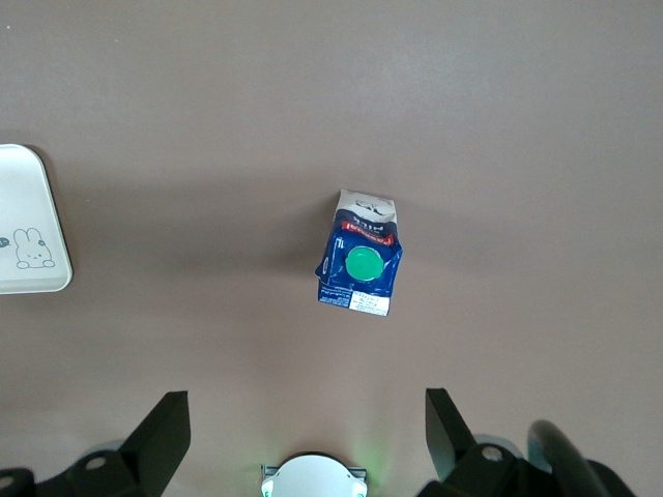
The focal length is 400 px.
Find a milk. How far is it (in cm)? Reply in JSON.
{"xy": [359, 264], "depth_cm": 37.9}
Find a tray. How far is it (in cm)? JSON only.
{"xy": [31, 229], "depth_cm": 58.8}
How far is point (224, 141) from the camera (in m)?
0.547
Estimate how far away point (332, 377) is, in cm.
65.5
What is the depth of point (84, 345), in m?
0.652
